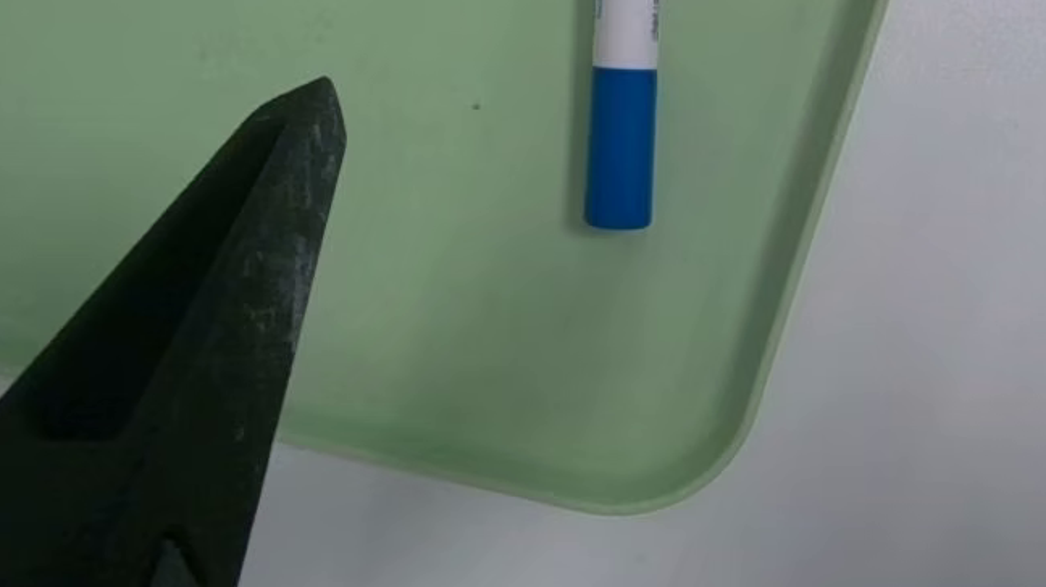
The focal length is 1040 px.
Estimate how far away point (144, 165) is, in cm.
24.9
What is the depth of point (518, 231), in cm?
26.0
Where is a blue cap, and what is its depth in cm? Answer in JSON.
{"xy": [625, 86], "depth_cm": 24.2}
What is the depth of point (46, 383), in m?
0.078
